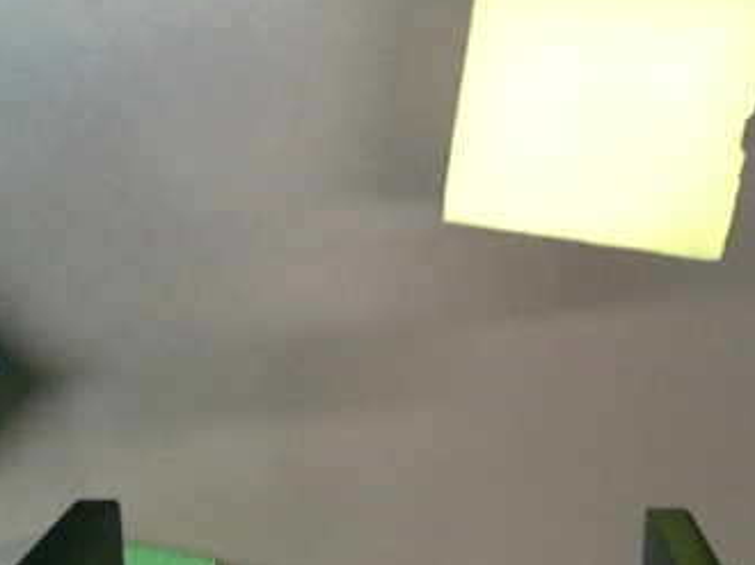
(1) If you stood in front of the camera, facing it, which way, right or left, would you turn your head to look straight at the yellow block at (612, 74)?
[A] right
[B] left
Solution: [B] left
(2) Which way must the camera pan, right or left, for the yellow block at (612, 74) to arrive at the middle of the frame?
[A] left
[B] right
Solution: [B] right
